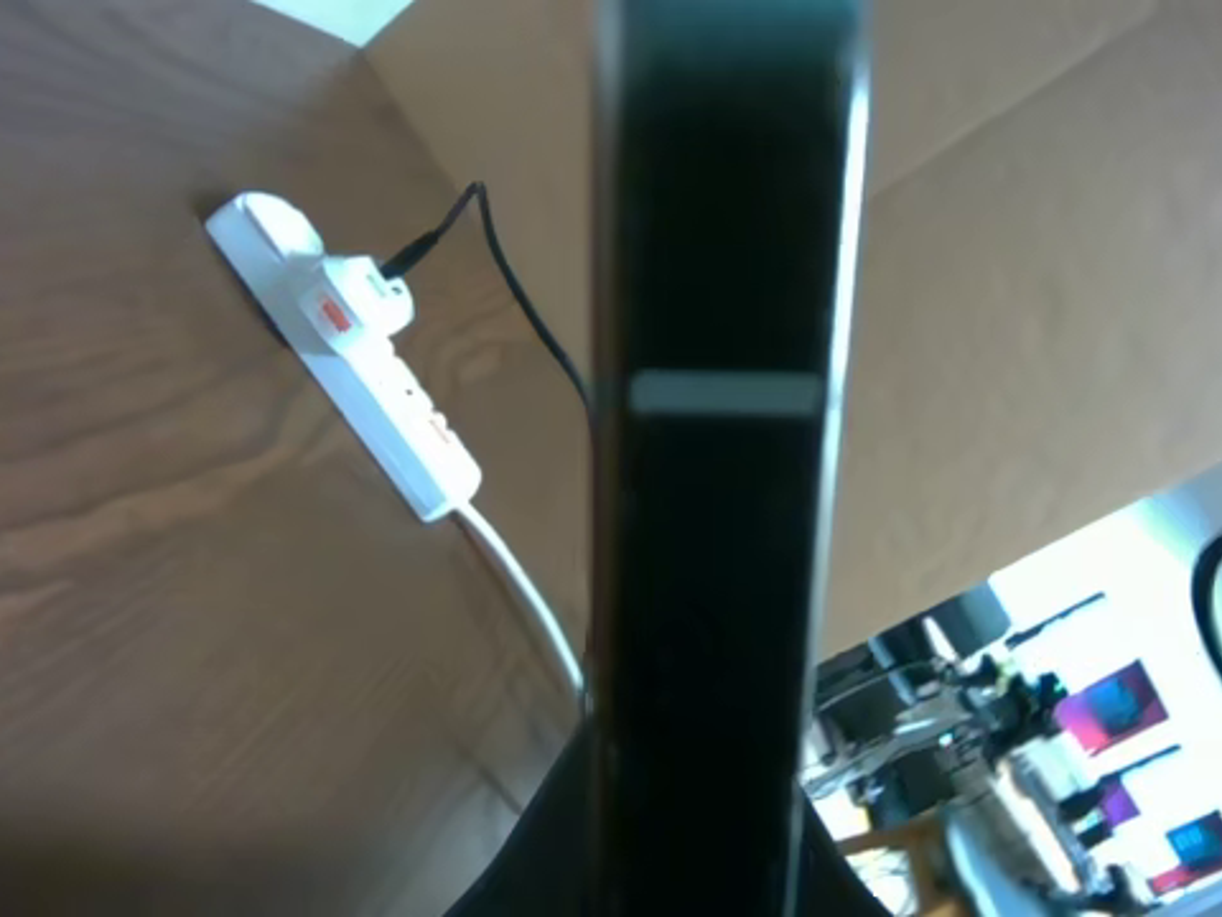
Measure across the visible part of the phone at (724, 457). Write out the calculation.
True span ~ 1.5 cm
Edges: (593, 455), (837, 460)
Apparent span = sqrt((837 - 593)**2 + (460 - 455)**2) = 244 px
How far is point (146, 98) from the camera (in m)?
0.459
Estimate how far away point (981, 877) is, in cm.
174.6
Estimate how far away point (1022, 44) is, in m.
0.736
